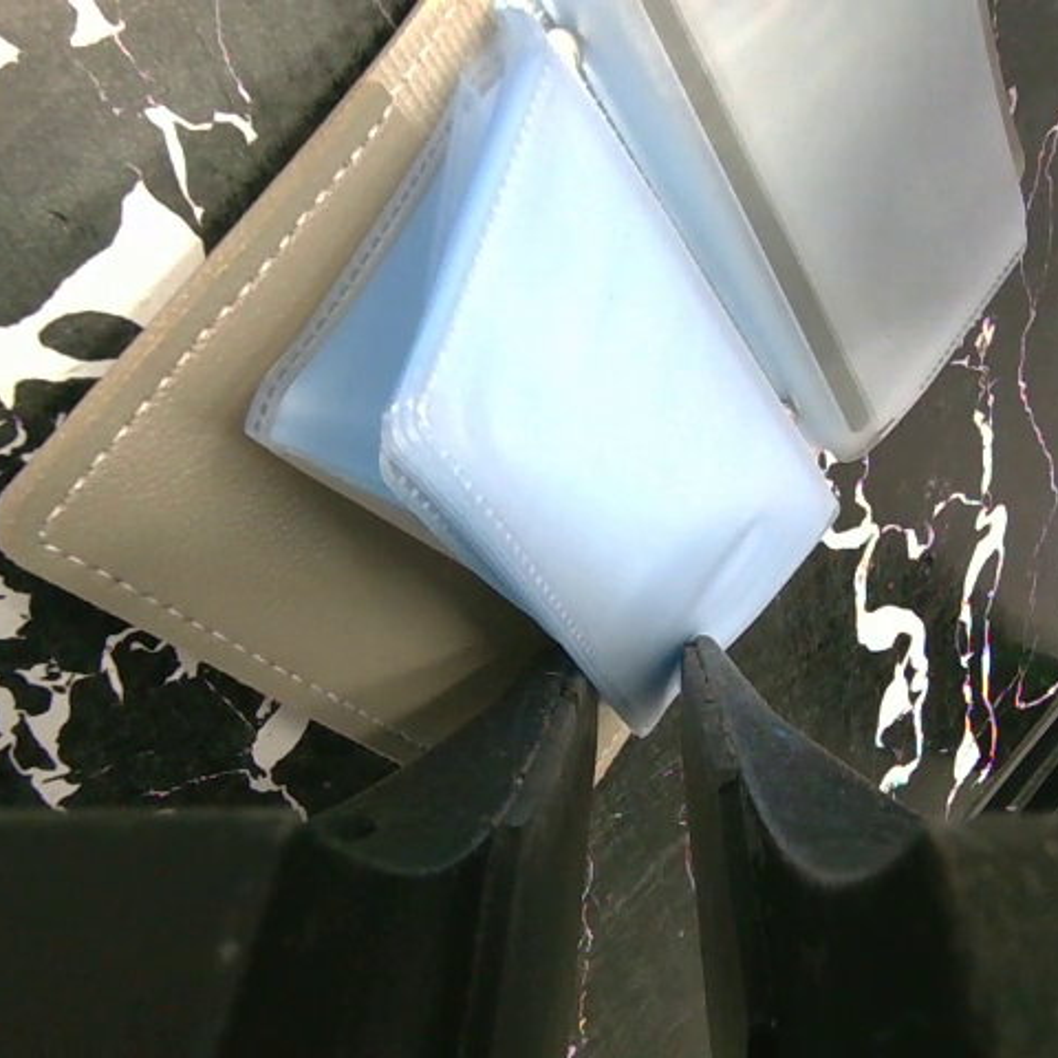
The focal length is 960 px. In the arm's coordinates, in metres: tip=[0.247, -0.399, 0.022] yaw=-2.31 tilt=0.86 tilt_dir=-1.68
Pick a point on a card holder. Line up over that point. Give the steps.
Card holder: pixel (519, 391)
Spot straight below the gripper: (593, 629)
Offset right in the image ≈ -0.029 m
Offset up in the image ≈ 0.049 m
Image right, in the arm's axes = (cos(yaw), sin(yaw)) = (cos(-2.31), sin(-2.31)) = (-0.674, -0.739)
Image up, in the arm's axes = (-sin(yaw), cos(yaw)) = (0.739, -0.674)
Move = offset right × image right + offset up × image up = -0.029 × (-0.674, -0.739) + 0.049 × (0.739, -0.674) = (0.056, -0.012) m
New position = tip + move = (0.247, -0.399) + (0.056, -0.012) = (0.303, -0.411) m
Length of the move = √(0.056² + (-0.012)²) = 0.057 m
Lined up already (within 0.02 m)? 0.057 ≥ 0.02, so no
